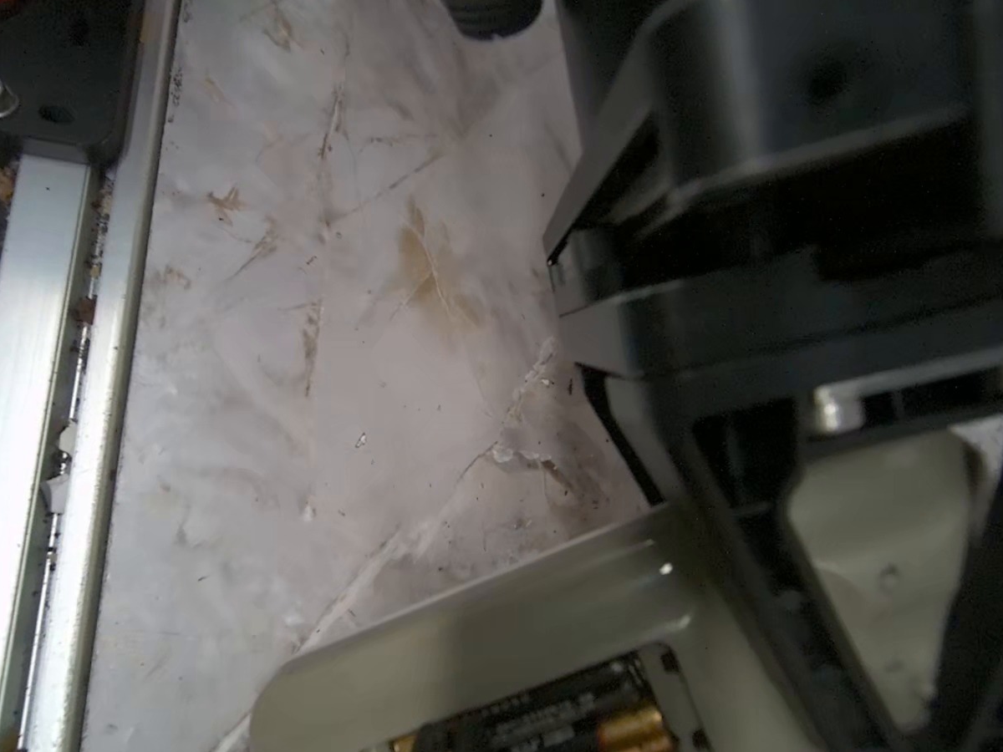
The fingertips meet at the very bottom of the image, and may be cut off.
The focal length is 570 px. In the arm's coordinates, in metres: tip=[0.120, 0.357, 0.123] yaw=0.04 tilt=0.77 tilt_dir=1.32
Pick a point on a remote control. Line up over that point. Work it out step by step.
Remote control: at (488, 654)
Where the gripper would land: (359, 667)
Offset right in the image ~ 0.006 m
Offset up in the image ~ 0.015 m
Image right, in the arm's axes = (cos(yaw), sin(yaw)) = (cos(0.04), sin(0.04)) = (0.999, 0.040)
Image up, in the arm's axes = (-sin(yaw), cos(yaw)) = (-0.040, 0.999)
Move = offset right * image right + offset up * image up = 0.006 * (0.999, 0.040) + 0.015 * (-0.040, 0.999) = (0.005, 0.015) m
Goal = tip + move = (0.120, 0.357) + (0.005, 0.015) = (0.125, 0.372) m
Distance to move = sqrt(0.005**2 + 0.015**2) = 0.016 m
Lined up already (within 0.02 m)? 0.016 < 0.02, so yes
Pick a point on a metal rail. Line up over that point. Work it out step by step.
Metal rail: at (10, 454)
Where the gripper would land: (359, 667)
Offset right in the image ~ -0.113 m
Offset up in the image ~ 0.064 m
Image right, in the arm's axes = (cos(yaw), sin(yaw)) = (cos(0.04), sin(0.04)) = (0.999, 0.040)
Image up, in the arm's axes = (-sin(yaw), cos(yaw)) = (-0.040, 0.999)
Move = offset right * image right + offset up * image up = -0.113 * (0.999, 0.040) + 0.064 * (-0.040, 0.999) = (-0.115, 0.059) m
Goal = tip + move = (0.120, 0.357) + (-0.115, 0.059) = (0.005, 0.416) m
Distance to move = sqrt((-0.115)**2 + 0.059**2) = 0.129 m
Lined up already (within 0.02 m)? 0.129 >= 0.02, so no
